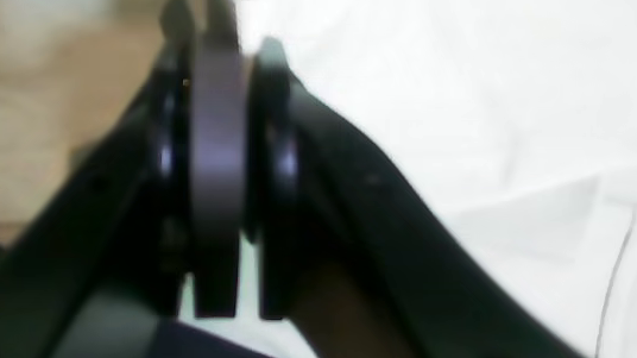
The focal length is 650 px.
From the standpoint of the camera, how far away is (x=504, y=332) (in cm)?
6.5

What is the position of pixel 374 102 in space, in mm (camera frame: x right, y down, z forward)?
(13, -19, 163)

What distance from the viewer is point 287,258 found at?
9.7 centimetres

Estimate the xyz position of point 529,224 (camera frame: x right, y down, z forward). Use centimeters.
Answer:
(5.7, 1.2, 19.0)

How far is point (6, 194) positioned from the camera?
17.0 centimetres

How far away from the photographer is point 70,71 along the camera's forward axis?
164 mm

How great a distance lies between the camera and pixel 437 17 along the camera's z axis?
0.164 m

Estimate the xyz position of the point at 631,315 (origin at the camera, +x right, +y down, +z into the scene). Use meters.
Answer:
(0.087, 0.038, 0.200)

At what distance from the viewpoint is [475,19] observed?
0.546 ft

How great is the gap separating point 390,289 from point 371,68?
0.100 metres

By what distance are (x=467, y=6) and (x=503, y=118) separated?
0.030m

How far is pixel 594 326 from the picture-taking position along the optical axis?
0.198 m

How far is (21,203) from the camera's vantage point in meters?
0.170

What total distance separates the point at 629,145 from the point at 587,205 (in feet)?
0.072

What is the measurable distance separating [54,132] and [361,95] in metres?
0.082

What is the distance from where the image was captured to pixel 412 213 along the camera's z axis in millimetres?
81
